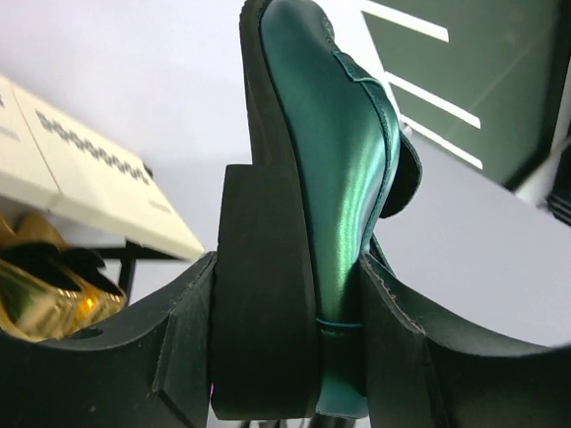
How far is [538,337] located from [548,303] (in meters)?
0.072

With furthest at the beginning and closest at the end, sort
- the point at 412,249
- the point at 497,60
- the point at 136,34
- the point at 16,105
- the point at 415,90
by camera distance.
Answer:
the point at 497,60
the point at 415,90
the point at 412,249
the point at 136,34
the point at 16,105

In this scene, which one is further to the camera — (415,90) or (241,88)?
(415,90)

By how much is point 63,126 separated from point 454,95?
54.76 inches

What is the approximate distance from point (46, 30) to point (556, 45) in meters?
1.913

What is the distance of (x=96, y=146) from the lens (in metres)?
0.554

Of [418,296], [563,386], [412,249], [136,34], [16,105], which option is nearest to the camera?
[563,386]

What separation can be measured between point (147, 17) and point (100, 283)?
1.273 feet

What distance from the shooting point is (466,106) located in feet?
5.122

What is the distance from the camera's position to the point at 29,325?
1.326 feet

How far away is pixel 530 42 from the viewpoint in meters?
1.512

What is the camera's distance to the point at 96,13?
519mm

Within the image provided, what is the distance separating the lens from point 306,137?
14.9 centimetres

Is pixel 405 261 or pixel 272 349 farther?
pixel 405 261

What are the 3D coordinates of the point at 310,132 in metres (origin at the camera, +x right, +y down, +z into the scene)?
(0.010, -0.032, 0.150)

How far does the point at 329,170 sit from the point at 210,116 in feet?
2.007

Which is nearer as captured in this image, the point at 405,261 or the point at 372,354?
the point at 372,354

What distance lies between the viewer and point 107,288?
521 millimetres

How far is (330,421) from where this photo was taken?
60.9 centimetres

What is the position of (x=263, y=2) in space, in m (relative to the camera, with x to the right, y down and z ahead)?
(-0.010, -0.099, 0.179)

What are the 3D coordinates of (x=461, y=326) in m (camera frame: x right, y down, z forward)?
(0.036, 0.023, 0.078)

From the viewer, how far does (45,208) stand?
35.2 cm

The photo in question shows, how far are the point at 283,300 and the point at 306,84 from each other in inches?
3.53
